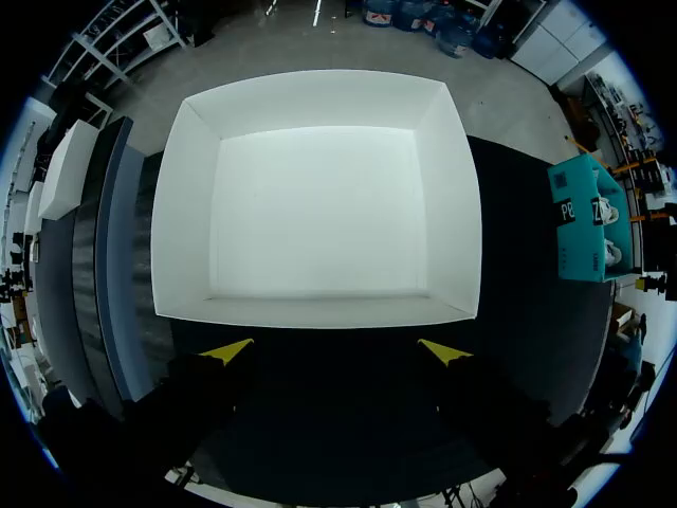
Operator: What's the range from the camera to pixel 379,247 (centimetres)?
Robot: 34.7 cm
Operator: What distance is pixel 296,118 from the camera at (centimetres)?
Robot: 31.8 cm
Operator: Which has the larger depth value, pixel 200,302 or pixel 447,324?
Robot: Pixel 447,324
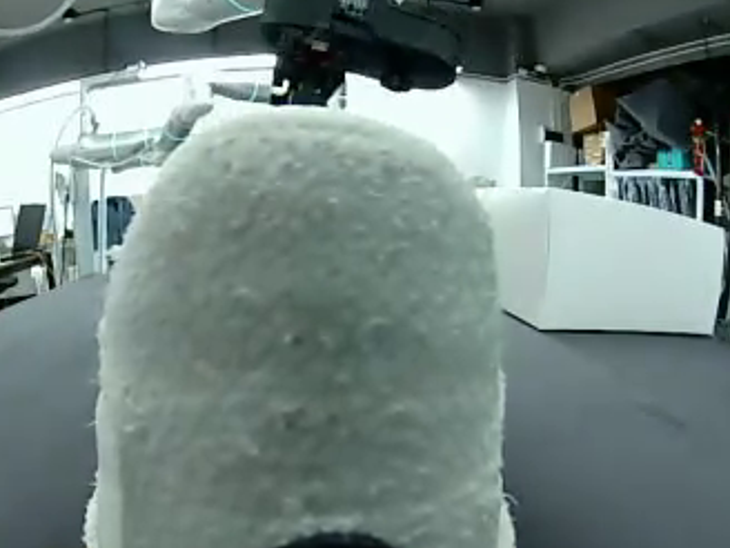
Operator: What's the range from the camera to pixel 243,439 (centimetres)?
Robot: 5.6 cm
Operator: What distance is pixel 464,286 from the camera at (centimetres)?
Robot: 7.0 cm
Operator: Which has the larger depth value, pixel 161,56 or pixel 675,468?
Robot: Pixel 161,56
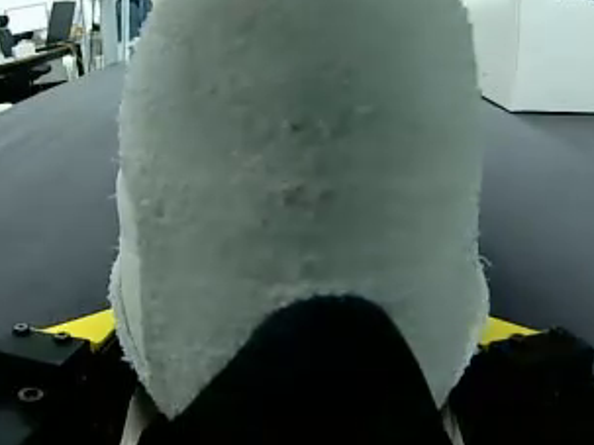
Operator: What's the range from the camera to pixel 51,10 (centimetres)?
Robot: 164.3 cm
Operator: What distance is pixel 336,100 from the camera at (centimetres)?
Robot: 6.0 cm
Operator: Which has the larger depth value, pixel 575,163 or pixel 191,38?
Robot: Pixel 575,163
